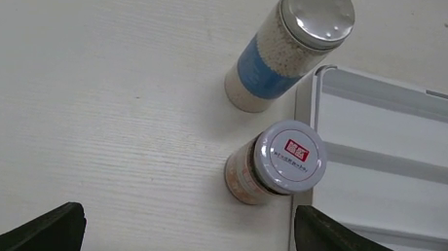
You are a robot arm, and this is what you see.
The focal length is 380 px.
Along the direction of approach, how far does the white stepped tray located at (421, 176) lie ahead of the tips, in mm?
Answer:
199 mm from the fingertips.
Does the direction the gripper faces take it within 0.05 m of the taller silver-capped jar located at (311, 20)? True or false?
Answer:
False
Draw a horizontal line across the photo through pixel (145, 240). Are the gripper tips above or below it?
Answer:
The gripper tips appear above pixel (145, 240) in the photo.
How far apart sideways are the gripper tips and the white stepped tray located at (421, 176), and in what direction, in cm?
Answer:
Should be 26.5 cm to the right.
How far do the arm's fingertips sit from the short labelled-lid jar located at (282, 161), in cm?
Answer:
It's 17.8 cm.
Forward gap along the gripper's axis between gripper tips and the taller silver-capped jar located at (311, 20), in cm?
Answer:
About 18.0 cm along the axis.
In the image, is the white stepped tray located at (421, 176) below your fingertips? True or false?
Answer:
False.
